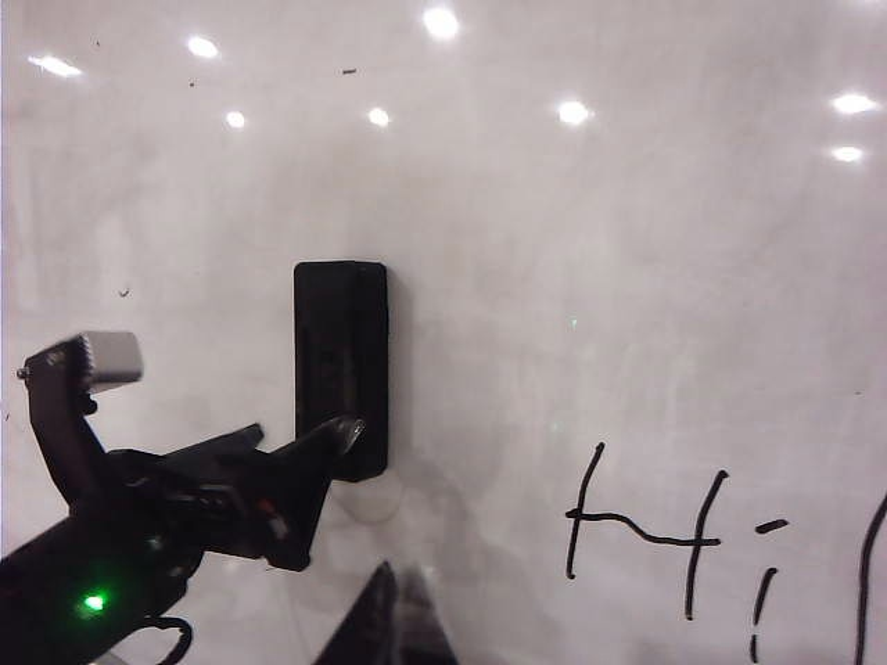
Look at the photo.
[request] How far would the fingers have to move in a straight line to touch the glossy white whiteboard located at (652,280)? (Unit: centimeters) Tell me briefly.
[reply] I'd put it at 22.2 cm.
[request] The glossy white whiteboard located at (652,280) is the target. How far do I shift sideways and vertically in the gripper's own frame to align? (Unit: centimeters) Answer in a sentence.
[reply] Move the gripper 9.5 cm to the right and 4.8 cm down.
